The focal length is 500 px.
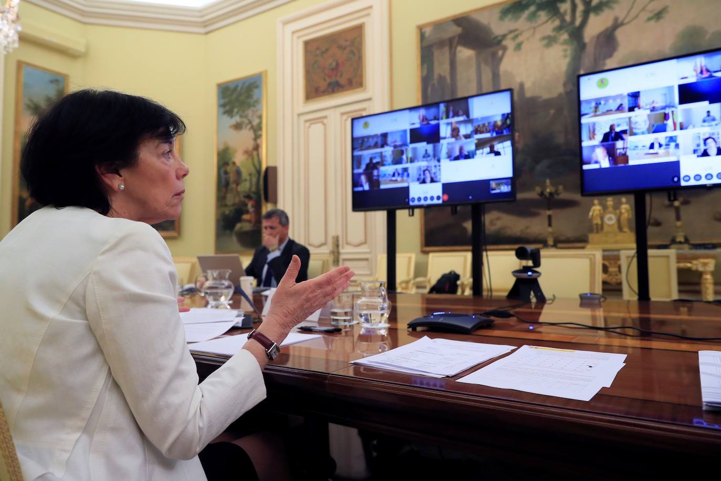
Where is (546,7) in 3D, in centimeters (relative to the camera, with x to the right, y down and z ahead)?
(187, -234, 498)

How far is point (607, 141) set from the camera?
2129mm

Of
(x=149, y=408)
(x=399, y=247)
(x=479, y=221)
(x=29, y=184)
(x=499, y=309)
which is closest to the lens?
(x=149, y=408)

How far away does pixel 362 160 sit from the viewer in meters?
2.75

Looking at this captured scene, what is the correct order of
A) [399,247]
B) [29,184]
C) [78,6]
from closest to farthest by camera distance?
[29,184]
[399,247]
[78,6]

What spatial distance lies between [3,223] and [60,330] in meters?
6.85

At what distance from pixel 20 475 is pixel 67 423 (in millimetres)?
120

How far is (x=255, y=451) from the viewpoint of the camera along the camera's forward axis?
47.6 inches

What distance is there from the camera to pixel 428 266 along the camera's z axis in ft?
17.9

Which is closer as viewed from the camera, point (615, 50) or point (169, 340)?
point (169, 340)

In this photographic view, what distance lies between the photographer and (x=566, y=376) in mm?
801

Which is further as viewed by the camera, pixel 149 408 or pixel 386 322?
pixel 386 322

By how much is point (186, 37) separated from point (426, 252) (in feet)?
16.7

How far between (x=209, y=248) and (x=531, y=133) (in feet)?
15.7

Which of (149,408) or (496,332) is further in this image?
(496,332)

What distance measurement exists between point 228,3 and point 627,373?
7787 millimetres

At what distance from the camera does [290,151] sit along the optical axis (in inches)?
264

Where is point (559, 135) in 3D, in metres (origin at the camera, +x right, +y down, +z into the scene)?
(1.95, -1.03, 4.86)

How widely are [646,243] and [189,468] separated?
2187mm

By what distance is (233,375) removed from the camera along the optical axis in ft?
2.80

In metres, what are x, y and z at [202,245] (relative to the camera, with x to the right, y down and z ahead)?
(-2.38, 0.07, 7.45)

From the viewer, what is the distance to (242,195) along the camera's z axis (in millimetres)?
7109

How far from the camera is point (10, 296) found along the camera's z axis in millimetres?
789
